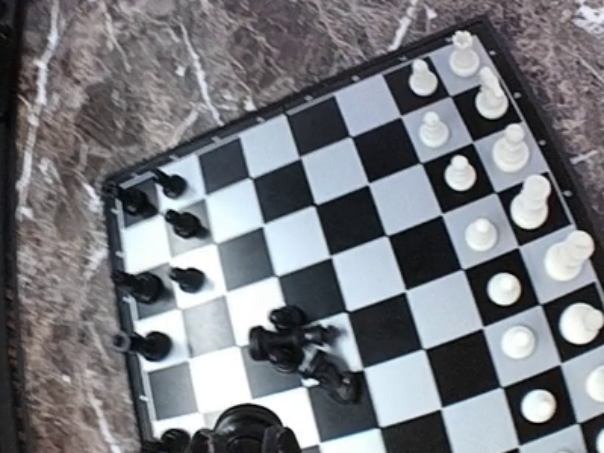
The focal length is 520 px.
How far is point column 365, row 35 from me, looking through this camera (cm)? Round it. 33
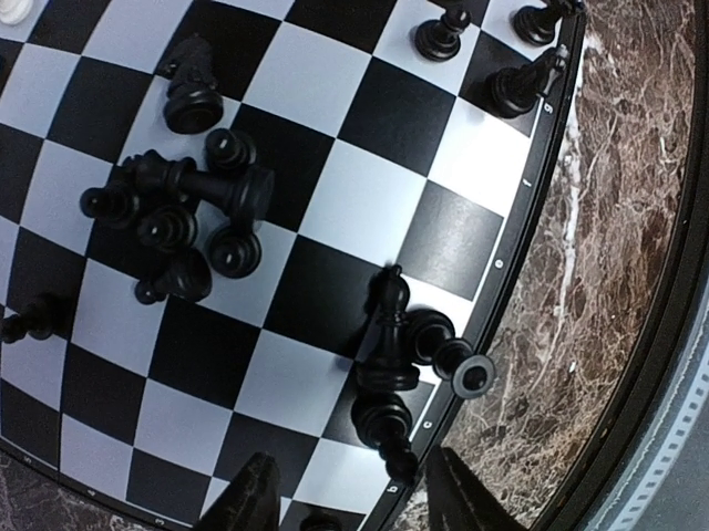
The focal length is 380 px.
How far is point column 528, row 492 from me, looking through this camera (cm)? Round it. 16
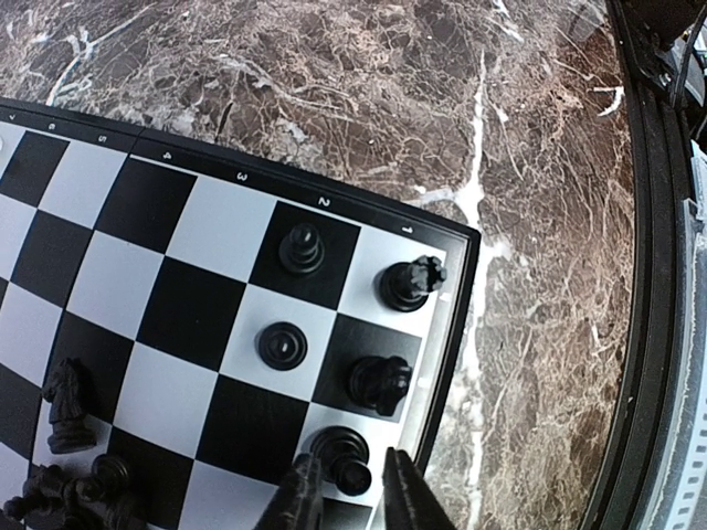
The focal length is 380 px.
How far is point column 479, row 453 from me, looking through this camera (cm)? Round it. 14
